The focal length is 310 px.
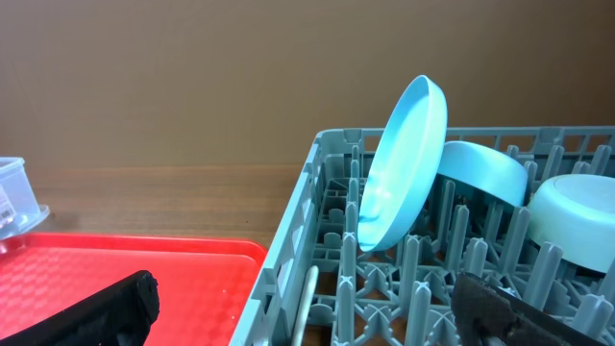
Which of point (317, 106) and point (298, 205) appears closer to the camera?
point (298, 205)

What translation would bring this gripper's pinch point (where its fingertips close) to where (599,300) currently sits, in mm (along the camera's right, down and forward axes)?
(183, 45, 97)

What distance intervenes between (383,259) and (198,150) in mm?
462

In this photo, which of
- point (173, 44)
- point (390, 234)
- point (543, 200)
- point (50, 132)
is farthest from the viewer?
point (50, 132)

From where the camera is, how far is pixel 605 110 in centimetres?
53.4

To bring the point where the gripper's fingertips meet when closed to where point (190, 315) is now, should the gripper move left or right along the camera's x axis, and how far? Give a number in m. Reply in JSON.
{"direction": "left", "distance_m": 0.116}

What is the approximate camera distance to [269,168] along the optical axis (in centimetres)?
63.8

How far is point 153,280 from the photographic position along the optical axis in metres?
0.09

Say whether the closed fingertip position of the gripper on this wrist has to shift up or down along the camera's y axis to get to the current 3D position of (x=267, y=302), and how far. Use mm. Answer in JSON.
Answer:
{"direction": "down", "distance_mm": 59}

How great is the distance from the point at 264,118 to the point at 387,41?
26.2cm

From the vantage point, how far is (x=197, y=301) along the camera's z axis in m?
0.33

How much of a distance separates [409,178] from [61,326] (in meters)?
0.22

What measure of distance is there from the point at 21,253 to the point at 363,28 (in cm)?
61.3

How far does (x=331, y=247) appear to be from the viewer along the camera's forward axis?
0.37 m

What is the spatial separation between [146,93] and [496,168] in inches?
24.18

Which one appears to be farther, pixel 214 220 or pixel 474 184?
pixel 214 220

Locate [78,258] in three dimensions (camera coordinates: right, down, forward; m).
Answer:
(-0.301, 0.114, 0.411)

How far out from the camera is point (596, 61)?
1.657 ft

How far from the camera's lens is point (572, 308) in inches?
10.78

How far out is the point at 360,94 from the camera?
571mm

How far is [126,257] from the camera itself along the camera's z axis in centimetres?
40.7

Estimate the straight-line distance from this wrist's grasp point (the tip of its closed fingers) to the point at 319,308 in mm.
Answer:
203

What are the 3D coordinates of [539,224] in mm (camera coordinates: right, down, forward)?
(231, 51, 303)

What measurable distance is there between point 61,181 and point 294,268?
0.62 m

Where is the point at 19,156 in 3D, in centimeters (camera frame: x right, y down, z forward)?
(-66.5, -3.8, 72.1)

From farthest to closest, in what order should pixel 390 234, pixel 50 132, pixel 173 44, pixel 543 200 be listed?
1. pixel 50 132
2. pixel 173 44
3. pixel 543 200
4. pixel 390 234

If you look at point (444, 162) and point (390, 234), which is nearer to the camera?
point (390, 234)
